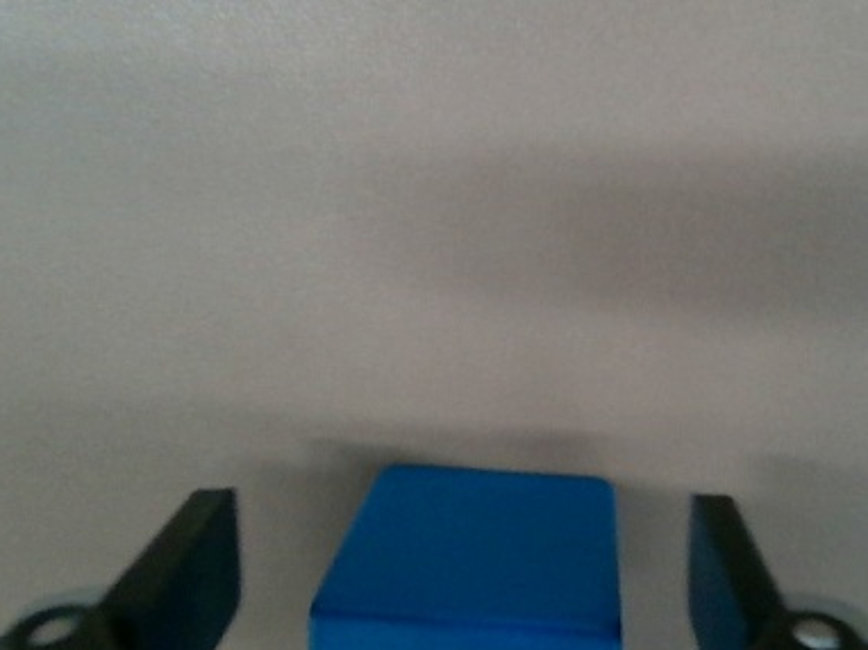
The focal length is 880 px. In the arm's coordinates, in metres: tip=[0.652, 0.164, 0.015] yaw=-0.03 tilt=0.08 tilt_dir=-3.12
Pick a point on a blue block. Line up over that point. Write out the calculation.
Blue block: pixel (462, 598)
Spot straight below the gripper: (472, 525)
Gap right in the picture ≈ 0.001 m
Gap up in the picture ≈ -0.003 m
Picture right, in the arm's axes = (cos(yaw), sin(yaw)) = (cos(-0.03), sin(-0.03)) = (1.000, -0.030)
Picture up, in the arm's axes = (-sin(yaw), cos(yaw)) = (0.030, 1.000)
Move = gap right * picture right + gap up * picture up = 0.001 * (1.000, -0.030) + (-0.003) * (0.030, 1.000) = (0.001, -0.003) m
New position = tip + move = (0.652, 0.164) + (0.001, -0.003) = (0.653, 0.161) m
Distance to move = sqrt(0.001^2 + (-0.003)^2) = 0.003 m
Lined up before moving (within 0.02 m)? 0.003 < 0.02, so yes
